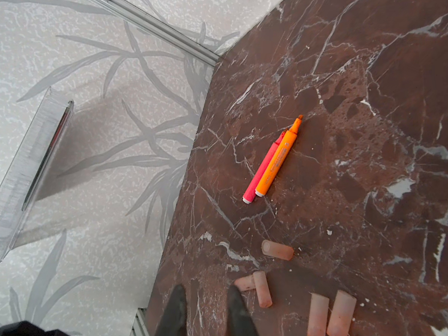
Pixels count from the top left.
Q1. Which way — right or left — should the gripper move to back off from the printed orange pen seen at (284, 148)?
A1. left

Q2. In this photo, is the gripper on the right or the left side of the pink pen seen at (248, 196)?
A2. left

